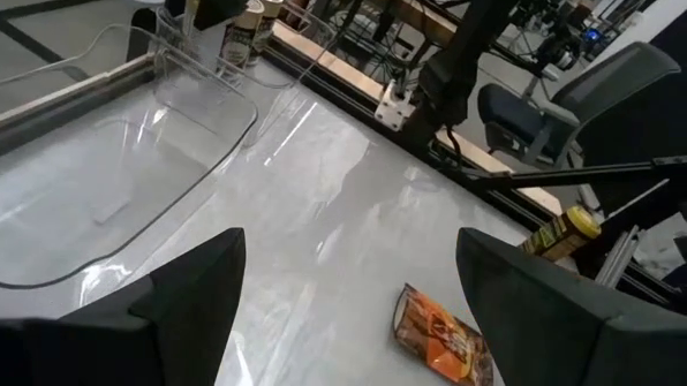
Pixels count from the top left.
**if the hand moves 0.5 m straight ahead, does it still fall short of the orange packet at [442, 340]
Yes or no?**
no

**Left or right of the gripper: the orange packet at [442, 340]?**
right

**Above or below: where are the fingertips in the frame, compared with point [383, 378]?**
above

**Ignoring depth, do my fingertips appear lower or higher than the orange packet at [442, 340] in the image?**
higher

